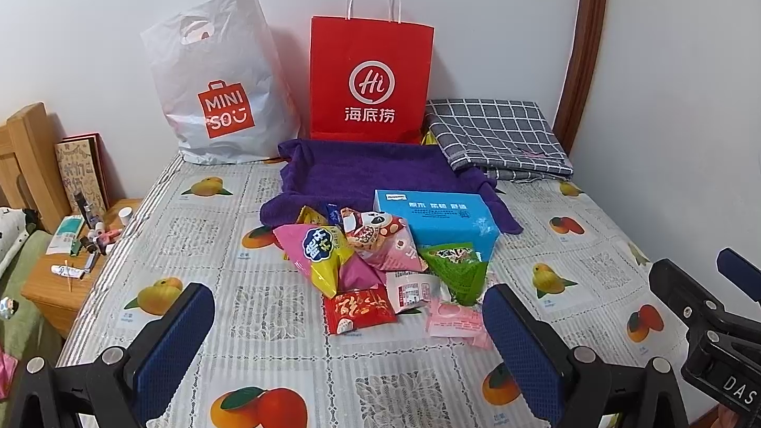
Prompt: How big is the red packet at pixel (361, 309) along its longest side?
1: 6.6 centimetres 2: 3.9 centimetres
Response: 1

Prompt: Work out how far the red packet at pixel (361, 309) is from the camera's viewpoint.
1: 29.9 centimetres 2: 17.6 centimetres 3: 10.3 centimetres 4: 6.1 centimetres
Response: 1

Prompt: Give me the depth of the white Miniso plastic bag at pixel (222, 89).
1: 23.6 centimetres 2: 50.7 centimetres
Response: 2

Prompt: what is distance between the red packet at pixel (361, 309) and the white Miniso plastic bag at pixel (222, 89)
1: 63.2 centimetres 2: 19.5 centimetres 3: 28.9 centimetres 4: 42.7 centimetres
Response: 4

